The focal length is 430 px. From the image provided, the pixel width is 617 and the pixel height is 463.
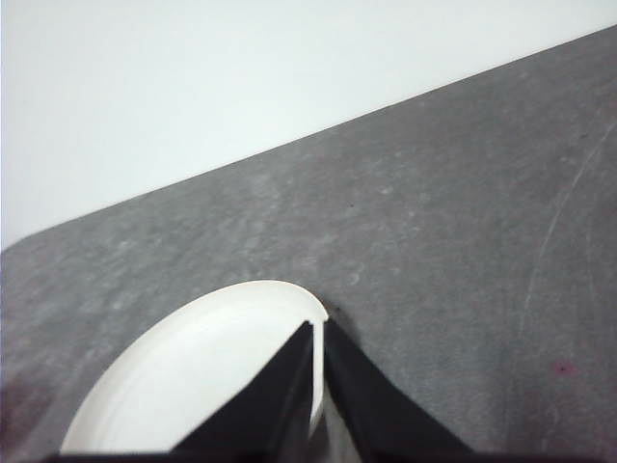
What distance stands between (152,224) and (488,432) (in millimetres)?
583

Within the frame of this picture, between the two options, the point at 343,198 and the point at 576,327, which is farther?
the point at 343,198

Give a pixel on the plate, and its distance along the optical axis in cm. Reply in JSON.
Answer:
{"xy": [192, 377], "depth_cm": 33.0}

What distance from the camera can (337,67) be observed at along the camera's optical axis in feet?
2.216

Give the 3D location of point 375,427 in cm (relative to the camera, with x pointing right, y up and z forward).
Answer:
(1.0, -3.2, 7.1)

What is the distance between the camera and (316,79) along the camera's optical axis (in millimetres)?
689

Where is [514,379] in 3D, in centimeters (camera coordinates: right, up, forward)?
(10.6, -8.0, 23.5)

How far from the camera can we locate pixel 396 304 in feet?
1.046

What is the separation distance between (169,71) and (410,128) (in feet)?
1.316

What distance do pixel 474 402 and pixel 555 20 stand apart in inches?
23.50

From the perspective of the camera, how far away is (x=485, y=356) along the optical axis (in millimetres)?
254

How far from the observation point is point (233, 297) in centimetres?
37.5

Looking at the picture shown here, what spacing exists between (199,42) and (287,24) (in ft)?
0.468

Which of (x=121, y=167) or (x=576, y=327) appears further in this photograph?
(x=121, y=167)

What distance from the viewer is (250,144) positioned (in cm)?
75.8

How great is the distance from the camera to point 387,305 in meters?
0.322

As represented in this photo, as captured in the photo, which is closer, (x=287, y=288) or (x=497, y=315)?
(x=497, y=315)

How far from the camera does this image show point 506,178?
1.301ft
